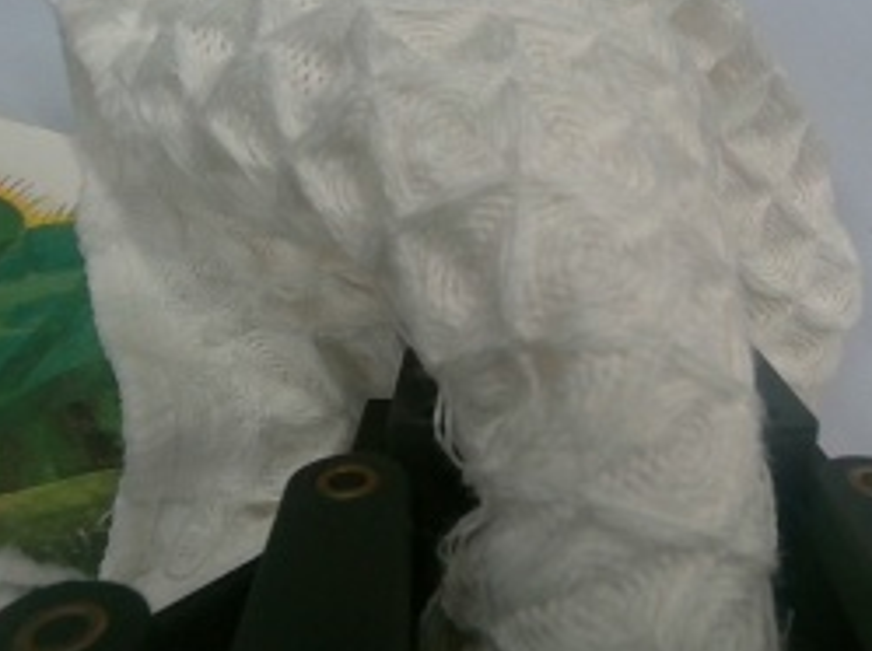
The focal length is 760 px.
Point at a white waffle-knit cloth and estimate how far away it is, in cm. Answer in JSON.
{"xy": [446, 145], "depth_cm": 7.8}
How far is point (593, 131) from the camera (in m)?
0.08
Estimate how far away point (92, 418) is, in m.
0.11
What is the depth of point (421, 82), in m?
0.08
